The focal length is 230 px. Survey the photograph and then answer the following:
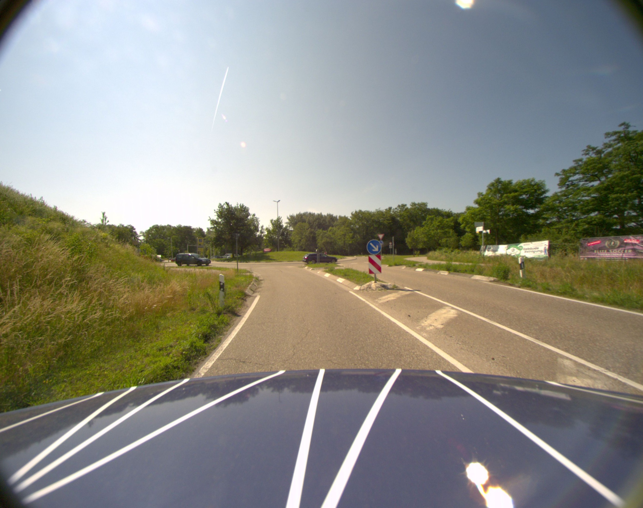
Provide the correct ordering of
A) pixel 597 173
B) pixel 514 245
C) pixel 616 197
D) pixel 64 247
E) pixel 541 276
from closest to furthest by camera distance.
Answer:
pixel 64 247 → pixel 541 276 → pixel 514 245 → pixel 616 197 → pixel 597 173

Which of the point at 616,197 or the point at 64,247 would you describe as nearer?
the point at 64,247

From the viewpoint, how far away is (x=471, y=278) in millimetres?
10999

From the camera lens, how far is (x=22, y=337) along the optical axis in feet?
11.8

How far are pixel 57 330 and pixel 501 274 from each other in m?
13.1

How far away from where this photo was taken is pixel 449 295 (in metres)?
7.86

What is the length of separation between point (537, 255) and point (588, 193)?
28052 millimetres

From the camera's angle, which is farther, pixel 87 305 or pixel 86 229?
pixel 86 229

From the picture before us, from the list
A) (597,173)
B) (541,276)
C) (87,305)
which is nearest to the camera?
(87,305)

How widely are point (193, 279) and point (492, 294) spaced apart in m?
13.6

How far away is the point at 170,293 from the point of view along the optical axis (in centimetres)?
832

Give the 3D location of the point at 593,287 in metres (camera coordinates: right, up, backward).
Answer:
(9.96, -1.13, -8.31)

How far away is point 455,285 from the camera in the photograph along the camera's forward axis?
9.79 m

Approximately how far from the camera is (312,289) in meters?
10.2

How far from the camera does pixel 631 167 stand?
32.2 m

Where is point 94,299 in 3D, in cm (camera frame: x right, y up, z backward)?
(-543, -102, -538)

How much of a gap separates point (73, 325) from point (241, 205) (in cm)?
3888

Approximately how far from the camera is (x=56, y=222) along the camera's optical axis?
959cm

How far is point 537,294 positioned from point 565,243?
1618cm

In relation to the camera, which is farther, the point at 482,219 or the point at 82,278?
the point at 482,219

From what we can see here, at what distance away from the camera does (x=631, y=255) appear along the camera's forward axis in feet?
44.2

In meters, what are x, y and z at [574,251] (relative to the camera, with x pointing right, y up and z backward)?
(18.97, 0.35, -17.01)

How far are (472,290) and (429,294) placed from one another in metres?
1.70
